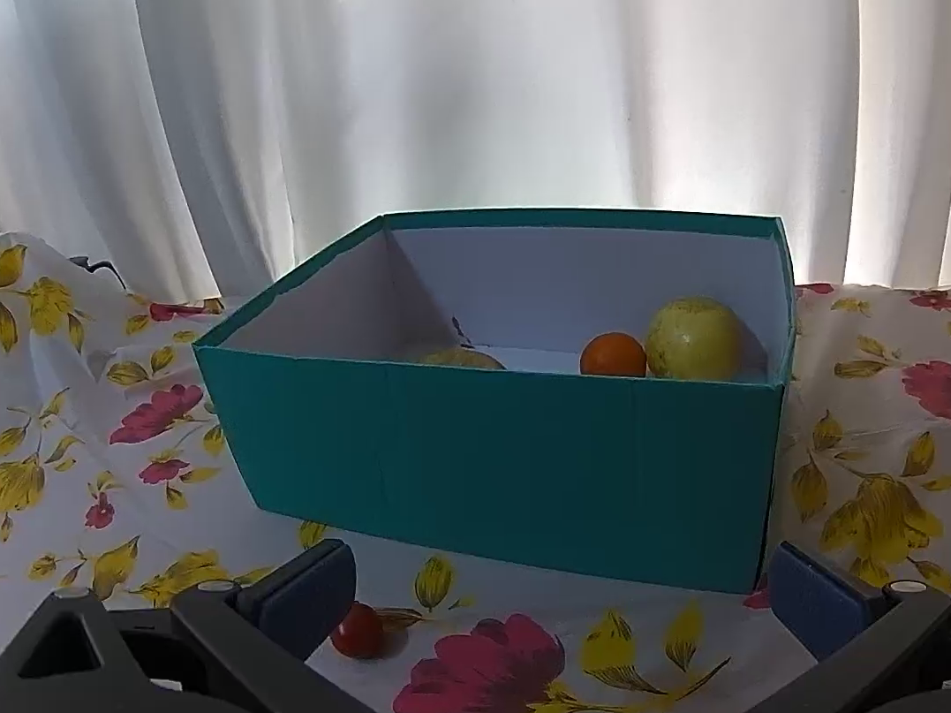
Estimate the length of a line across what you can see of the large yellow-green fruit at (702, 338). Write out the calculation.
Real size ≈ 5.9 cm
Opposite edges: (647, 337), (743, 339)
Apparent size = sqrt((743 - 647)^2 + (339 - 337)^2) = 96 px
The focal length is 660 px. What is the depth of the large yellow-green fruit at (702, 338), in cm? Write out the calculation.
Distance = focal length * real size / apparent size = 660 * 5.9 / 96 = 40.6 cm
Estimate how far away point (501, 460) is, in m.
0.273
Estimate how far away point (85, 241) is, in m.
0.596
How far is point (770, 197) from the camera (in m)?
0.506
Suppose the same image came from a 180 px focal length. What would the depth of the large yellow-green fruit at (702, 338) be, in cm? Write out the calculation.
Distance = focal length * real size / apparent size = 180 * 5.9 / 96 = 11.1 cm
